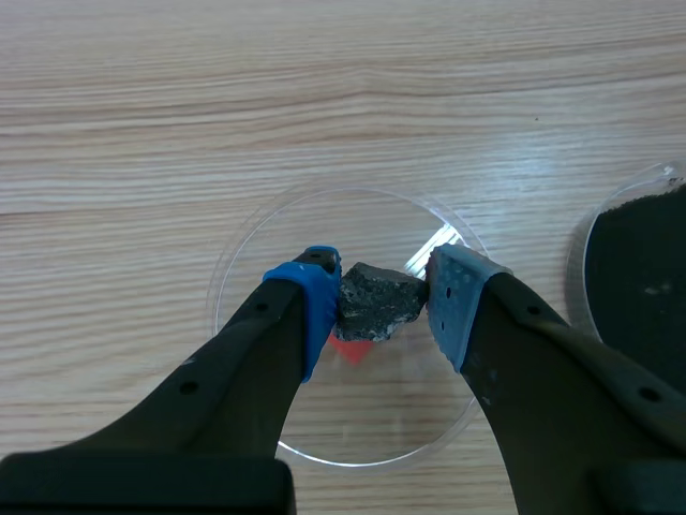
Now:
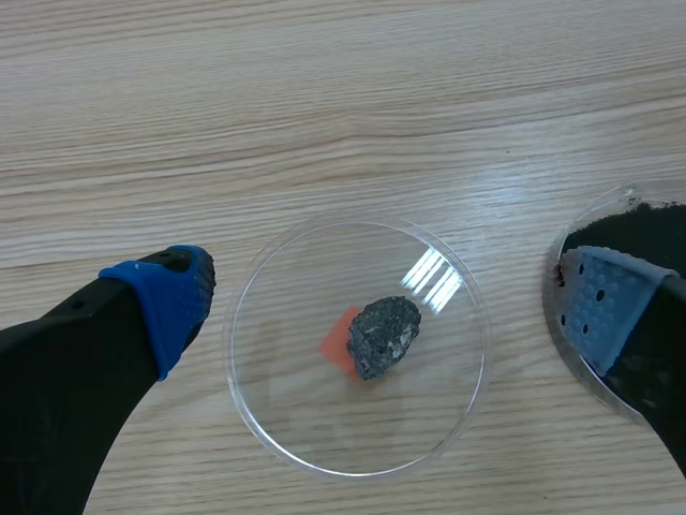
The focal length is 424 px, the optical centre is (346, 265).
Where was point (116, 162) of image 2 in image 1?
[103, 107]
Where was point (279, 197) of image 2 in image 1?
[279, 155]
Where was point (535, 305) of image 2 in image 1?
[556, 290]
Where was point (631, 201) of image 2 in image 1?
[672, 181]
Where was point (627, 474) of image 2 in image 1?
hidden
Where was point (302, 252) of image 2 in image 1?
[301, 217]
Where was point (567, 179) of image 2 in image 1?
[601, 153]
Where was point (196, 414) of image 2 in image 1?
hidden
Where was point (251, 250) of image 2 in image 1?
[245, 211]
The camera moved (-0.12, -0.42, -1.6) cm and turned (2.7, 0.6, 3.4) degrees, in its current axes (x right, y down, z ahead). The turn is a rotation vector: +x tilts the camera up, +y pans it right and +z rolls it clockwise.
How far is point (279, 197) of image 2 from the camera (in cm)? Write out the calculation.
Match in image 1: (279, 155)
Lens distortion: small
Without the rotation = (279, 155) rotated by (-2.7, -0.6, -3.4) degrees = (269, 180)
Parallax in y = 180 − 197 = -17 px
Pixels from centre = 180 − 265 = -85 px
Depth = (focal length × move down − pixels from centre × move ahead) ÷ parallax = (424 × (-0.42) − (-85) × (-1.6)) ÷ (-17) = (-178.08 − 136) ÷ (-17) = -314.08 ÷ (-17) = 18.5 cm
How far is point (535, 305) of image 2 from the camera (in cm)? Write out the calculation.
Match in image 1: (556, 290)
Lens distortion: small
Without the rotation = (556, 290) rotated by (-2.7, -0.6, -3.4) degrees = (553, 298)
Parallax in x = 553 − 535 = 18 px
Pixels from centre = 553 − 346 = 207 px
Depth = (focal length × move right − pixels from centre × move ahead) ÷ parallax = (424 × (-0.12) − 207 × (-1.6)) ÷ 18 = (-50.88 − (-331.2)) ÷ 18 = 280.32 ÷ 18 = 15.6 cm
